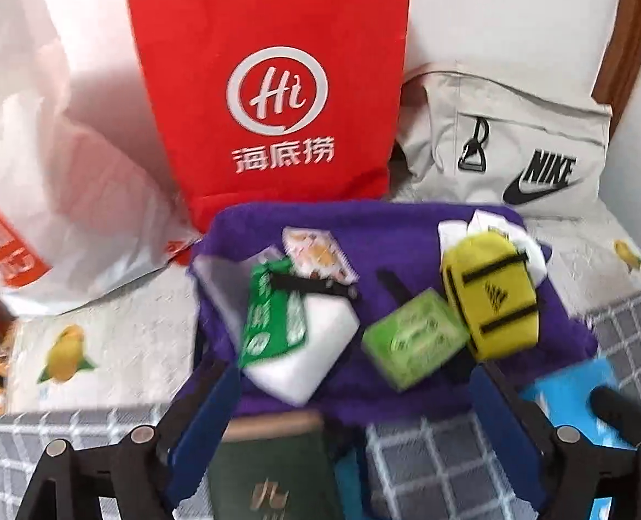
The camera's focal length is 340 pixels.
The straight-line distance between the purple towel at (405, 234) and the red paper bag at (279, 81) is 7.9 in.
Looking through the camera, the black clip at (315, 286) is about 11.1 in away.
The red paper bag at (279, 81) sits 9.9 in from the camera.
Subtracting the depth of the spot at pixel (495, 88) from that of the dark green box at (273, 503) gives -5.8 in.
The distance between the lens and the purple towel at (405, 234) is 13.7 in.
